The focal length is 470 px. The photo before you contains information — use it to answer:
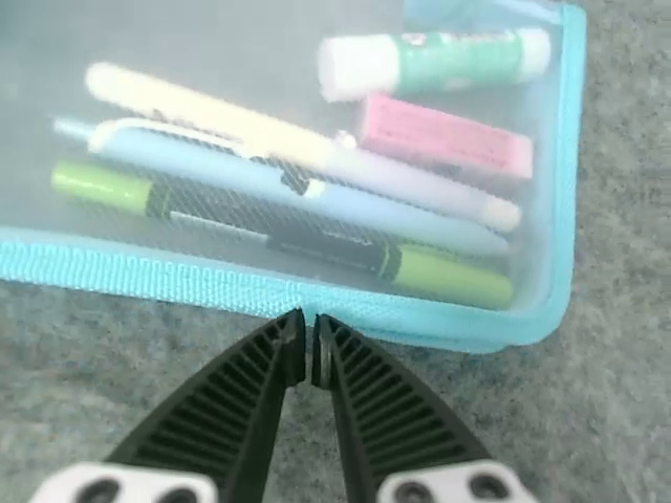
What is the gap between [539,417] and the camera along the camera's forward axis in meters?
0.160

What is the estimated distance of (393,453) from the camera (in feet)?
0.275

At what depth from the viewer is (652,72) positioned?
0.213m

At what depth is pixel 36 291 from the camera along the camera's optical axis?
0.137 meters

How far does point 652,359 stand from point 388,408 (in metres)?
0.131

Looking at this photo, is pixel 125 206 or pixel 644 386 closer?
pixel 125 206

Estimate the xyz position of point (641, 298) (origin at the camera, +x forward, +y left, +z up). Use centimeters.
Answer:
(18.0, -11.2, -1.7)

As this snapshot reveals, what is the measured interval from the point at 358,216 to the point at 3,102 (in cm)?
10.9

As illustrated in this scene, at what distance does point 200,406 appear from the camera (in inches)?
3.65

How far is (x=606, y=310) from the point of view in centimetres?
17.5

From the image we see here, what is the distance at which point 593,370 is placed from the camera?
6.62 inches

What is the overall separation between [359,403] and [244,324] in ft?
0.193

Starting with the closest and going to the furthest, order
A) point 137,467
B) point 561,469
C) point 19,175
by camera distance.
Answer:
point 137,467 < point 19,175 < point 561,469

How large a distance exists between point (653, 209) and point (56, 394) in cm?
22.3

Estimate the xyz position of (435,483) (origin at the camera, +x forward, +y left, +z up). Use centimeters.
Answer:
(7.5, -1.4, -3.6)

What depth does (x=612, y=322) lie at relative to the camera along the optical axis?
0.573 ft

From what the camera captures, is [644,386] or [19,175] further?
[644,386]
